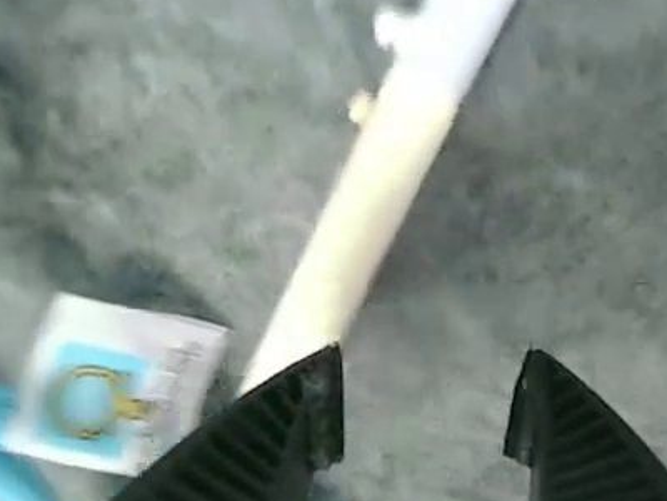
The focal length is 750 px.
How much is the distance from the strap tag at 112,381 to the pale stick at 394,139? ~2.4 inches.
Where along the depth axis is the strap tag at 112,381, counting from the camera? ~5.1 inches.
Does the gap between the lens and the pale stick at 394,139 exceed 6 inches? True or false? False.
Estimate how far from the lens the surface at 451,162 is. ~4.9 inches.
Estimate the distance from the camera to the surface at 531,55. ~4.6 inches.
